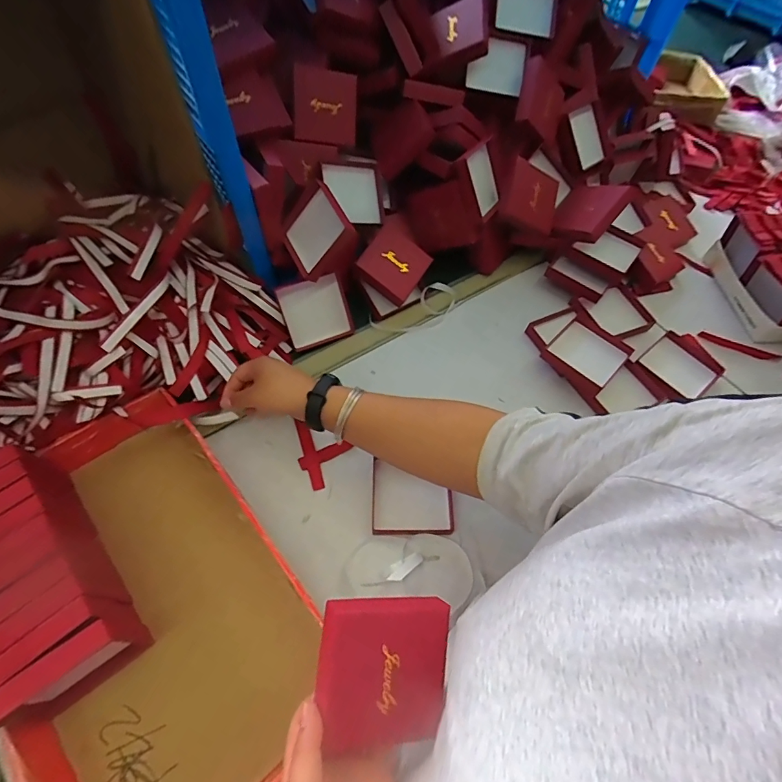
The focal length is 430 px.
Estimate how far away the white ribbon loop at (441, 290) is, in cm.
65.8
